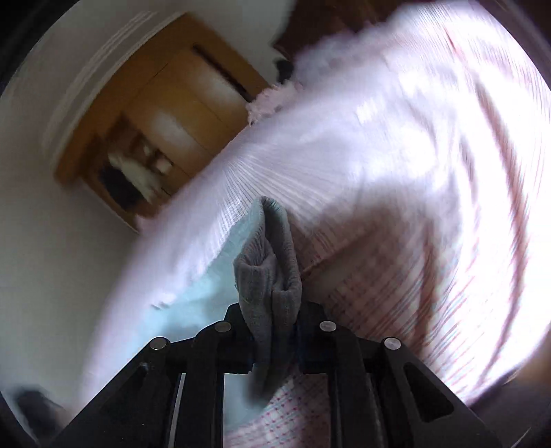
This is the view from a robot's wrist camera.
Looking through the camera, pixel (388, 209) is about 0.14 m away.
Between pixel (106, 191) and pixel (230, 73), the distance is 2.47 m.
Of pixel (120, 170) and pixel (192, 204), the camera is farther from pixel (120, 170).
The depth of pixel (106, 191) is 2.48 m.
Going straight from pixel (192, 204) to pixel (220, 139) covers 1.91 m.
